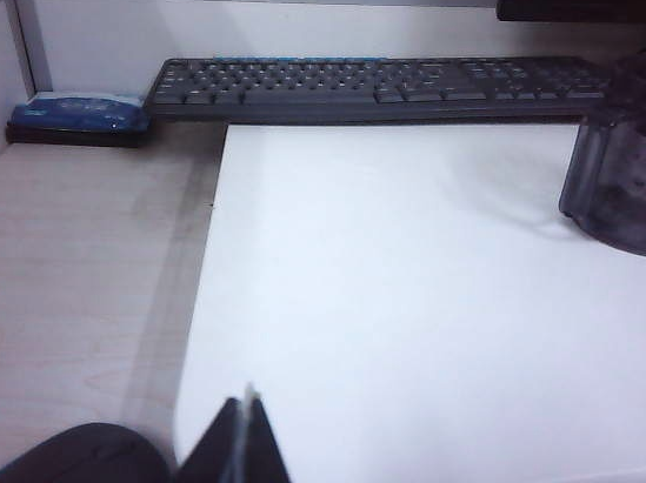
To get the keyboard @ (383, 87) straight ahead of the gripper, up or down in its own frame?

down

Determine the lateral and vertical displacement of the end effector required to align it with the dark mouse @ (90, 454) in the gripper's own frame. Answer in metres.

0.077 left / 0.118 down

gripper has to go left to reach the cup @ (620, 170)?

no

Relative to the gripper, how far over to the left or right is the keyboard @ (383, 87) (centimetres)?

8.0 right

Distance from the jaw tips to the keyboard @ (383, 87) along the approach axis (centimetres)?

39.9

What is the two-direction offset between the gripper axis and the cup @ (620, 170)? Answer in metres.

0.188 right / 0.051 down

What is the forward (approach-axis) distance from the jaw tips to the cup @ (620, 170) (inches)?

8.2

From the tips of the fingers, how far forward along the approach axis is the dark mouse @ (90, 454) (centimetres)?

7.7

